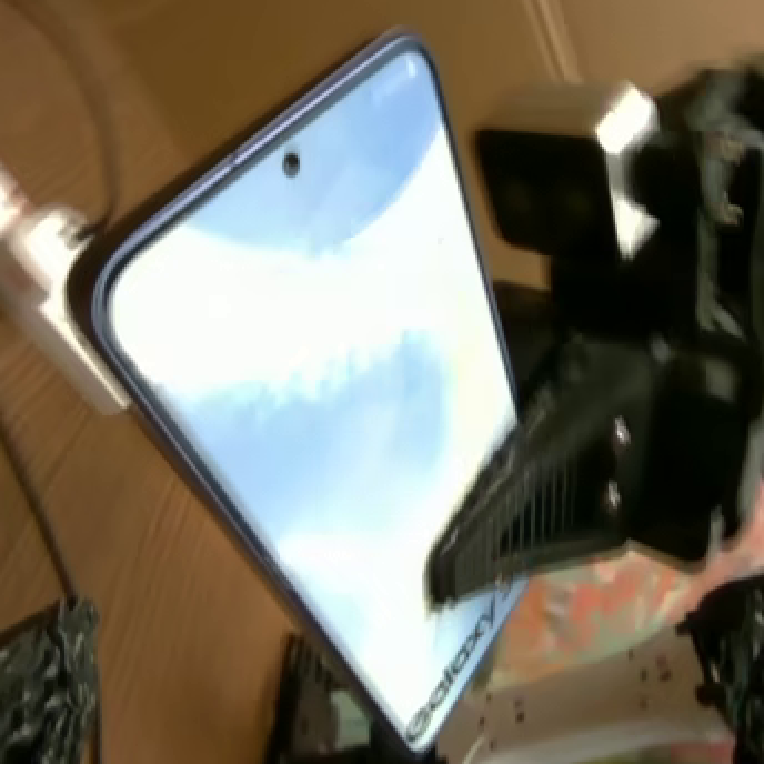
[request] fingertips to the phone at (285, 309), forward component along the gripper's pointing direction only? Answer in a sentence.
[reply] In the gripper's forward direction, the gap from the tips to the phone at (285, 309) measures 1.8 inches.
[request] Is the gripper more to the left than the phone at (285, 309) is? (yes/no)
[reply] No.
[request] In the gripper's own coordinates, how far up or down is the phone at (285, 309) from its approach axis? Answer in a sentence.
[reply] Looking through the wrist camera, the vertical separation between the gripper's forward line and the phone at (285, 309) is 1.2 inches up.
